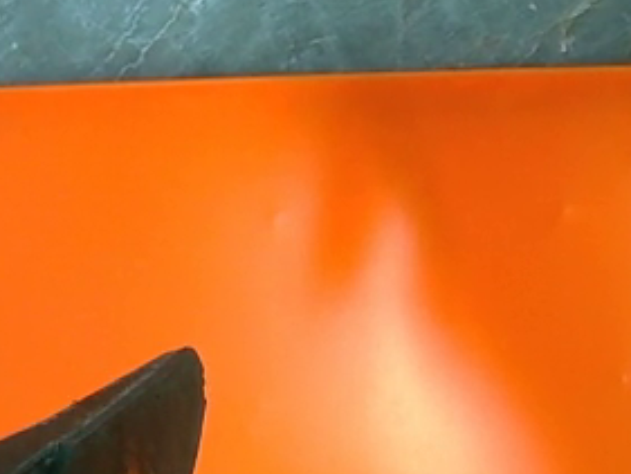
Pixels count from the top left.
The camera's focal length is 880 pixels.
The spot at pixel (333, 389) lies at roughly 274 millimeters from the camera.
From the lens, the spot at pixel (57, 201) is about 278 millimeters away.
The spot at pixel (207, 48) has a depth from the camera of 263 millimeters.
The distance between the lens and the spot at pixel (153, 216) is 274 millimeters.
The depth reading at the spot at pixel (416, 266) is 262 millimeters.
